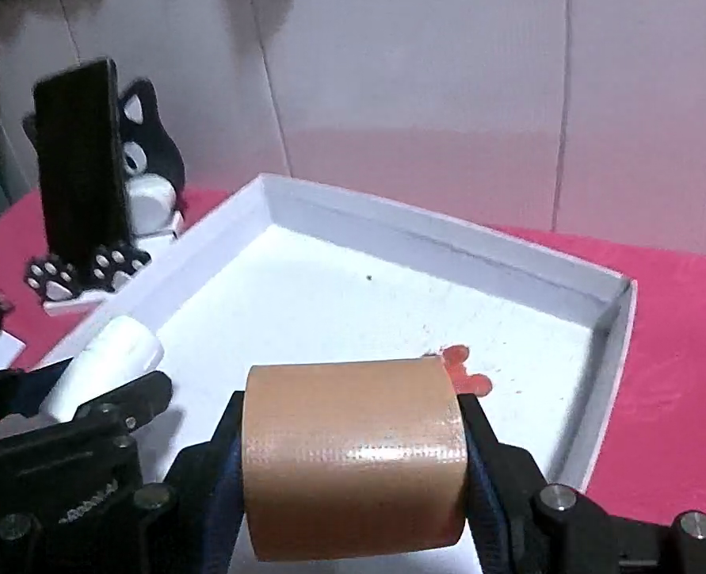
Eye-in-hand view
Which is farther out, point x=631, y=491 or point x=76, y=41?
Point x=76, y=41
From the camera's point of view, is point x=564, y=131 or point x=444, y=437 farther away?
Point x=564, y=131
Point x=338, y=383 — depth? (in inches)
4.3 inches
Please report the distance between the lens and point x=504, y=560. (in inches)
2.6 inches
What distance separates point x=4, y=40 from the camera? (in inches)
14.2 inches
